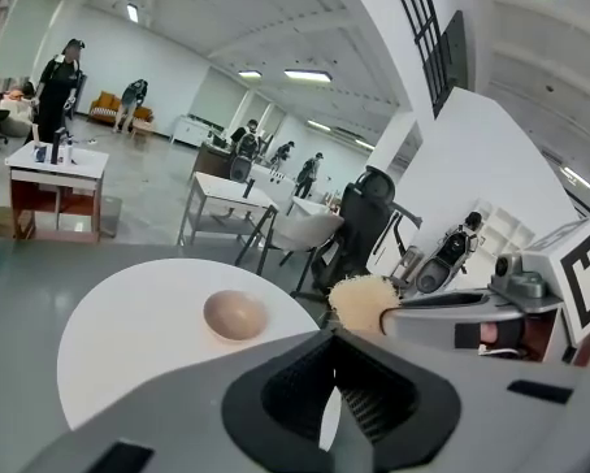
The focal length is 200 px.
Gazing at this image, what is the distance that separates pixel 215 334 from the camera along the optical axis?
298 mm

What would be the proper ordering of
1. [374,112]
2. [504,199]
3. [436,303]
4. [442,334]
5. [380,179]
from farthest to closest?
[374,112] > [504,199] > [380,179] > [436,303] > [442,334]

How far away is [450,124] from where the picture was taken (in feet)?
7.866

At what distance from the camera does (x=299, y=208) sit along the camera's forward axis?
2.419m

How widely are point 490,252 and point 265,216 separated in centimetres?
303.9

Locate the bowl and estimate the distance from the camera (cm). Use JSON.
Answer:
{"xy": [234, 313], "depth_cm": 38.2}

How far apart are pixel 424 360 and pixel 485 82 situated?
255.34 inches

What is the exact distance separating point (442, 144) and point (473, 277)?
7.257 ft

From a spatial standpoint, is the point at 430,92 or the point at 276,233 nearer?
the point at 276,233

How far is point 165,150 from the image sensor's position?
4.110 m

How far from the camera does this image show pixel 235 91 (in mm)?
4712

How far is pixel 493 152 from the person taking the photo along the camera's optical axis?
6.308ft

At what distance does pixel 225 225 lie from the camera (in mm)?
1829

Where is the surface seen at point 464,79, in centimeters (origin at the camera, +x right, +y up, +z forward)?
(398.1, 388.9, 286.1)

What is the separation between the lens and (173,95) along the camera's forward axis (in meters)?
4.198

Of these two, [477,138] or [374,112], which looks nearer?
[477,138]

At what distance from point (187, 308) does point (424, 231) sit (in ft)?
10.449

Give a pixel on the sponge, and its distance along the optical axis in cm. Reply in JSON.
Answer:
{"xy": [364, 303], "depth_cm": 14.8}

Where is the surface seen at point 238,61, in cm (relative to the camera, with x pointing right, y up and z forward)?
(-159.7, 436.2, 394.6)
